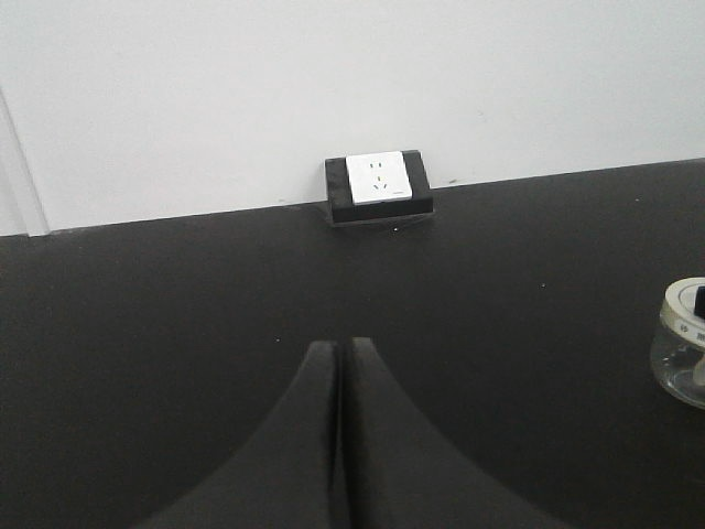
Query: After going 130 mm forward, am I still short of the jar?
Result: yes
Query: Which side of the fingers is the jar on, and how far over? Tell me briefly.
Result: Should be 258 mm to the right.
